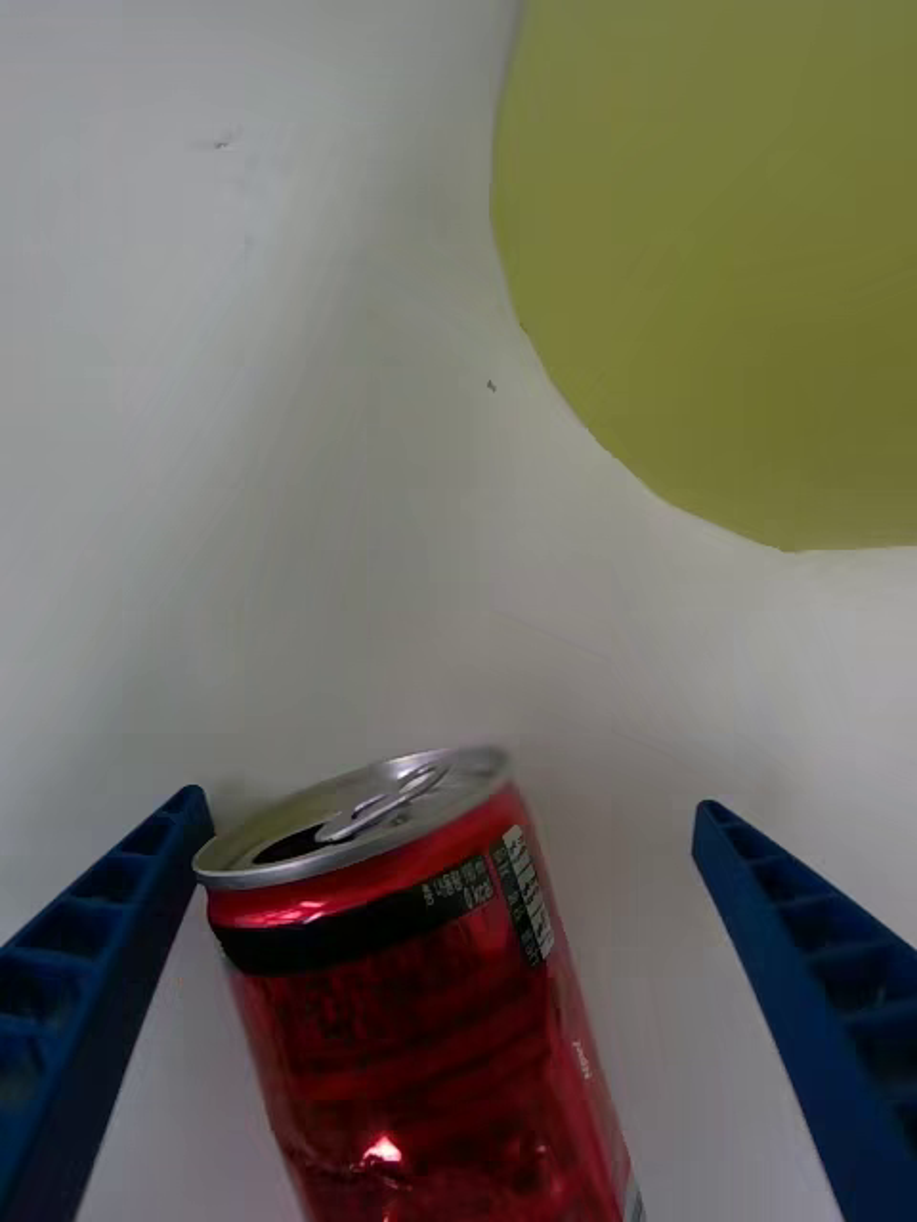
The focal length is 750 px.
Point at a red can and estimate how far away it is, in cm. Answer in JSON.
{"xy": [413, 1012], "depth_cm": 9.5}
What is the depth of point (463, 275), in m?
0.159
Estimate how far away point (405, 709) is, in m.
0.150
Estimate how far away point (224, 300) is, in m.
0.146
